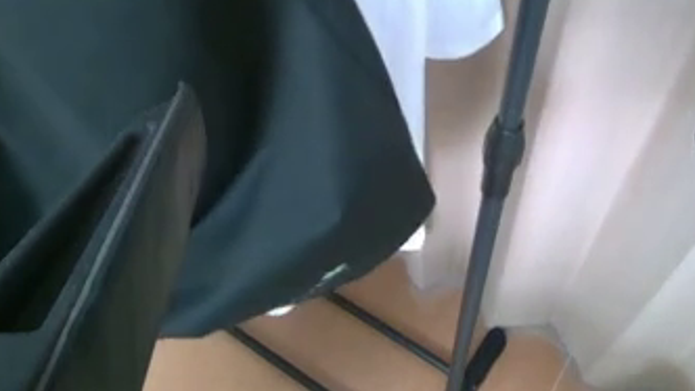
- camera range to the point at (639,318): 1046 millimetres
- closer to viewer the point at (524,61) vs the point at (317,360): The point at (524,61)
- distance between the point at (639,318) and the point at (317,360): 554 millimetres
